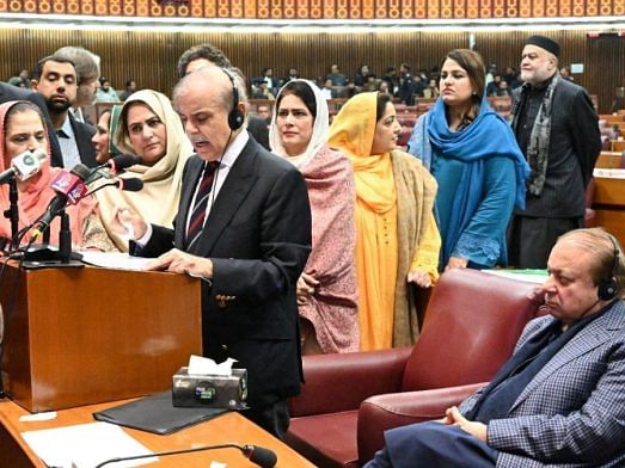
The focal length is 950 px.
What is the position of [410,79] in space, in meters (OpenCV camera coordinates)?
(1.69, -2.67, 16.42)

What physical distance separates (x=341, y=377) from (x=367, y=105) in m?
1.03

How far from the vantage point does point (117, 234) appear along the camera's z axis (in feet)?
8.41

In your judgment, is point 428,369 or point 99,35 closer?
point 428,369

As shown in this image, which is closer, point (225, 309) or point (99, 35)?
point (225, 309)

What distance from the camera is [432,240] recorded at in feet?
11.2

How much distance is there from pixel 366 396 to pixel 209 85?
1.26m

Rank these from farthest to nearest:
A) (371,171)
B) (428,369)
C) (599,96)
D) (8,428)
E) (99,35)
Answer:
1. (599,96)
2. (99,35)
3. (371,171)
4. (428,369)
5. (8,428)

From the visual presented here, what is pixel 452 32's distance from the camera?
1902 cm

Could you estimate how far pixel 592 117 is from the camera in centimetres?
454

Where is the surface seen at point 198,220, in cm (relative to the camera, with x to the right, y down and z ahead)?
(-26, -3, 218)

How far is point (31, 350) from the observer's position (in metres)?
1.84

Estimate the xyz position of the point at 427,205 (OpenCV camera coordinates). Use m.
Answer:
(0.41, -0.10, 3.40)

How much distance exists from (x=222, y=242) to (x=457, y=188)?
1.81m

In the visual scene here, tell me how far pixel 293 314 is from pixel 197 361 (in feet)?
1.09

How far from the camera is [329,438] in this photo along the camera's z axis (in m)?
2.69

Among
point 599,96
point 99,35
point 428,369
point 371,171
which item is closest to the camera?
point 428,369

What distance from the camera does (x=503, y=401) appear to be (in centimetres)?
218

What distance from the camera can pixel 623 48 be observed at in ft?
63.8

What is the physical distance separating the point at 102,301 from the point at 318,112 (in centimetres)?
143

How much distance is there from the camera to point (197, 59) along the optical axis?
3.71 metres

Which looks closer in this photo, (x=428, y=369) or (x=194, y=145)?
(x=194, y=145)

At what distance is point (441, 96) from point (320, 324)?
45.6 inches
